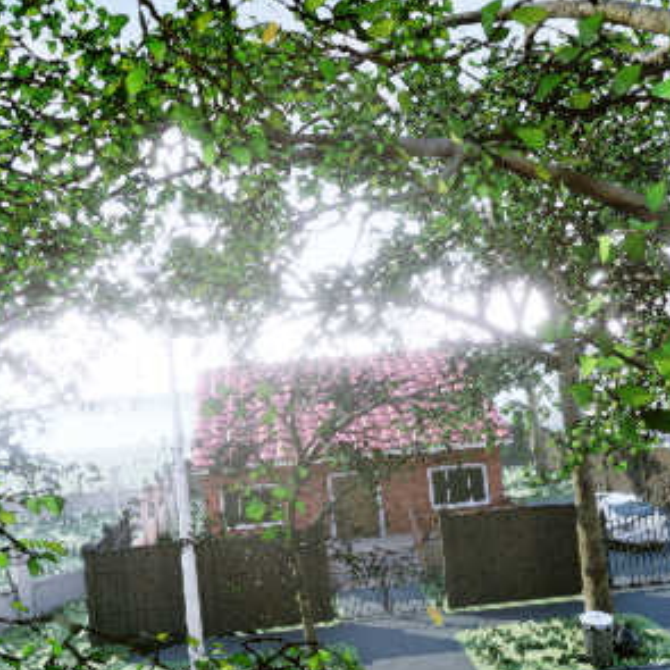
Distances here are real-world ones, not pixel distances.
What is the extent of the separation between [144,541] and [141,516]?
934 millimetres

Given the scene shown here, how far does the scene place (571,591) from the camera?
753 inches

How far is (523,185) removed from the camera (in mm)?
9223

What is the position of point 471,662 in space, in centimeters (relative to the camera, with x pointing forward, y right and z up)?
(1568, 285, -707)

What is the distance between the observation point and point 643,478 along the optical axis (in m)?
29.8

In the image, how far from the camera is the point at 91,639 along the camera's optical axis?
17612mm

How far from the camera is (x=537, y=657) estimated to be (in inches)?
612

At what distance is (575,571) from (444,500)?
602 centimetres

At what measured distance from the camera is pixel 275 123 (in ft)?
12.8

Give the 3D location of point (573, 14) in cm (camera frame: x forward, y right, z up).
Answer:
(1045, 322, 438)

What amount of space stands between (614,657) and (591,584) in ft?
5.25

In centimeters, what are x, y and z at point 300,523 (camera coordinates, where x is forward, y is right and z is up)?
(2397, -125, -634)

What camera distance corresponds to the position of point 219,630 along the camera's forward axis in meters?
18.1

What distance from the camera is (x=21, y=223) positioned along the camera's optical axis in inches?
243

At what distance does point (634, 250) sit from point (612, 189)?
6548 millimetres

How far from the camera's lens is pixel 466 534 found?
62.1 feet

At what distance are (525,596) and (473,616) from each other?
1.62 m

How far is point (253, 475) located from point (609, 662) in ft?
42.7
